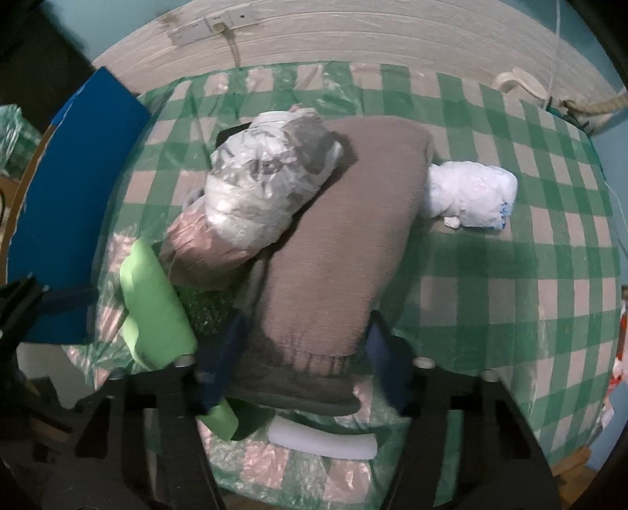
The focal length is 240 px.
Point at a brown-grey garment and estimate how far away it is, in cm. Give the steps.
Pixel: (338, 257)
Endpoints: (283, 245), (389, 280)
Span in pixels = sqrt((389 - 283)^2 + (280 - 245)^2) = 112 px
True span ≈ 5.4 cm
Depth = focal length * true span / span in pixels = 240 * 5.4 / 112 = 11.6 cm
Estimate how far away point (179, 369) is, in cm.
7.0
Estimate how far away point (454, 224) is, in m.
0.15
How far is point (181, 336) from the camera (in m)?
0.14
